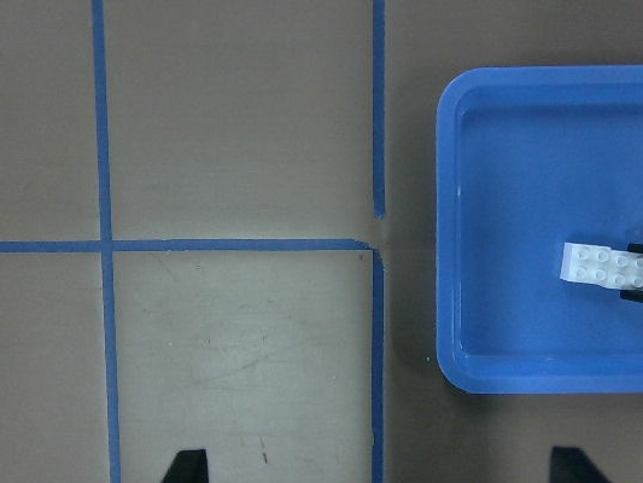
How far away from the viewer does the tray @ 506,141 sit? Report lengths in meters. I'd say 0.477 meters.
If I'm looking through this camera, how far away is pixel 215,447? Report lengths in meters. The depth is 0.512 meters.
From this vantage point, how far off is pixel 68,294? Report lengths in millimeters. That's 510 millimeters.
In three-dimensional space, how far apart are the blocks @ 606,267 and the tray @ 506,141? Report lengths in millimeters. I get 134 millimeters.
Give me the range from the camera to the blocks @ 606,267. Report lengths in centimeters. I'd say 46.0 centimeters.
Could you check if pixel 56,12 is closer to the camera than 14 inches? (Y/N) N
